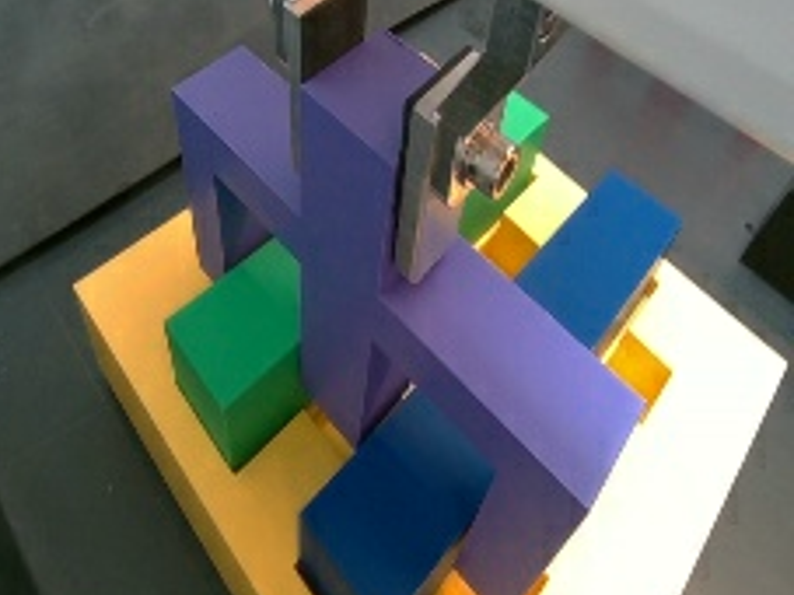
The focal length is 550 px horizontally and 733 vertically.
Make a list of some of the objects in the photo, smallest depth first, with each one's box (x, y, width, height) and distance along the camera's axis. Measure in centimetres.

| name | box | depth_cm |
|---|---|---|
| green block | [164, 242, 144, 227] | 18.9 |
| blue block | [518, 172, 164, 174] | 22.6 |
| green block | [458, 91, 91, 151] | 26.5 |

